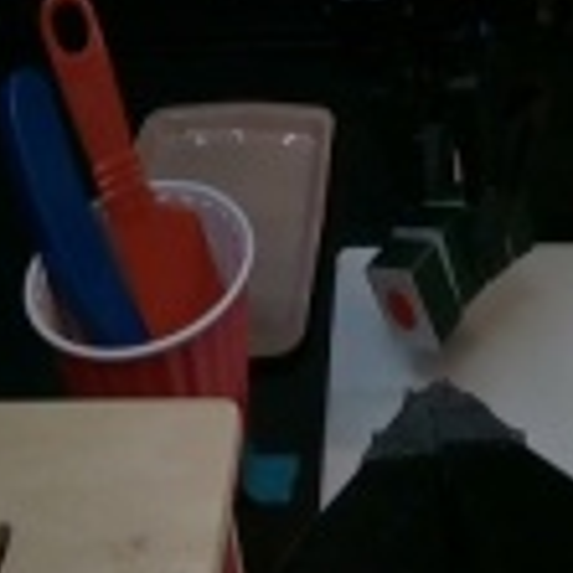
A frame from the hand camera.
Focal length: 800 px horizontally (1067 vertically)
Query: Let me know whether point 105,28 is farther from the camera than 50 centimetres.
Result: Yes
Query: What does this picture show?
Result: A dim, blurry view of a dark surface with a cup holding utensils, a translucent tray, a light wooden board, a white board and a small green and white box near a dark gripper.
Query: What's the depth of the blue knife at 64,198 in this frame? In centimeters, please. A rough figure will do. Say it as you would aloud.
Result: Thirty-four centimetres
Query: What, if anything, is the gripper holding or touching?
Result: Nothing that can be clearly seen
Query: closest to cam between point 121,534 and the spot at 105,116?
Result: Point 121,534
